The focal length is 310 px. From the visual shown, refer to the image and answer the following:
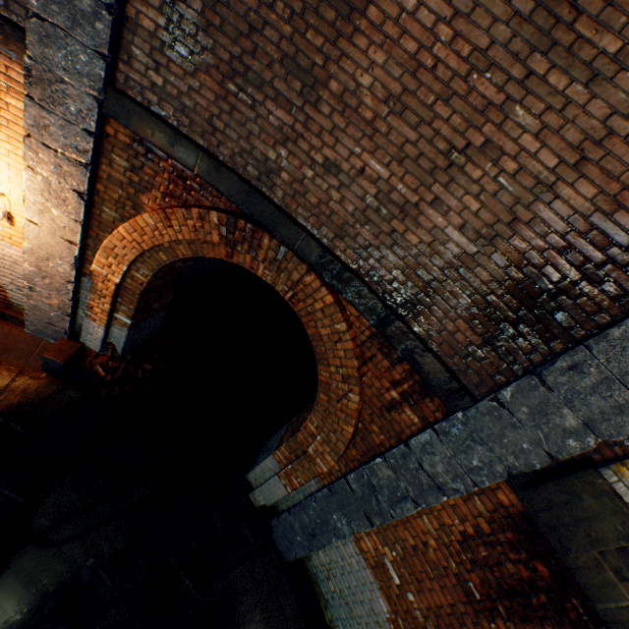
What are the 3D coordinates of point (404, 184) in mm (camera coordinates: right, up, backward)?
(835, 1209, -2920)

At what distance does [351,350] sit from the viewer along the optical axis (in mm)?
3648

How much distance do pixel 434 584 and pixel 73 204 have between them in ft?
20.4

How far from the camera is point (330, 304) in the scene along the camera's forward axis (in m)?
3.59

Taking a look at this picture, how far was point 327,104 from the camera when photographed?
2.89 m

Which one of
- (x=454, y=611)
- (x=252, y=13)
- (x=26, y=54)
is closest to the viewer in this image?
(x=252, y=13)

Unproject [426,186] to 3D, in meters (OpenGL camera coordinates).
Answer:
(1.01, 1.16, -2.85)

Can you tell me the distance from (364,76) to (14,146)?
402 centimetres

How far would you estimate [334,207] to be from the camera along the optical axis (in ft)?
10.8

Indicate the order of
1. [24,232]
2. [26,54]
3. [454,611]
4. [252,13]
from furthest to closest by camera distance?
[24,232] > [454,611] > [26,54] > [252,13]

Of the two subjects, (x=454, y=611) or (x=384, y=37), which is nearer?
(x=384, y=37)

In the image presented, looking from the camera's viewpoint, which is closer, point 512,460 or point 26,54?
point 512,460

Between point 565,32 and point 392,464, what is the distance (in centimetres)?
401

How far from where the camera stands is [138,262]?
14.7 feet

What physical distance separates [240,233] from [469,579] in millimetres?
4528

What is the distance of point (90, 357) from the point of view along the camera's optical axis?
5688mm

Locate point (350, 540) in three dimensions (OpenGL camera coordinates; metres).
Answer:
(0.51, -3.21, -4.48)

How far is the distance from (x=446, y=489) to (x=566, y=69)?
12.1ft

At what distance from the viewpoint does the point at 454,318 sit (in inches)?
121

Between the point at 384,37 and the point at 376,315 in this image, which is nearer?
the point at 384,37

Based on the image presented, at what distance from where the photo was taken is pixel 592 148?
2.25 metres

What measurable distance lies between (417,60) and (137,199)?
339 cm

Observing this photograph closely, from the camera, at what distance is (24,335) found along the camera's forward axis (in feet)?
17.7
